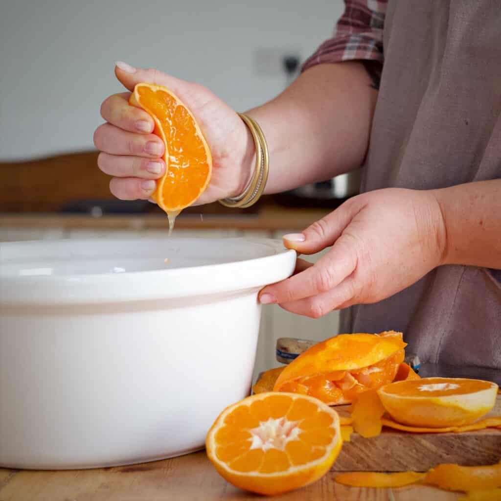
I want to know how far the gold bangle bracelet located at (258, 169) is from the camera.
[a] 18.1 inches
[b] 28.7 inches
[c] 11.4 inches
b
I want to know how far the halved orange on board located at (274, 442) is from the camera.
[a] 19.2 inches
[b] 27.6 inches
a
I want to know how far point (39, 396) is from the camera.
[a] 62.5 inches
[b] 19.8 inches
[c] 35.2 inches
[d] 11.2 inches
b
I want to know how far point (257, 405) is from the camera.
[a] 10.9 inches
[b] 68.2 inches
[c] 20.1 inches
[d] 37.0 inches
c
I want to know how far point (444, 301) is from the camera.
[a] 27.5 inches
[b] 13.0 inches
a
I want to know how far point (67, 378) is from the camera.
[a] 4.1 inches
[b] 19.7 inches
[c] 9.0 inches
b
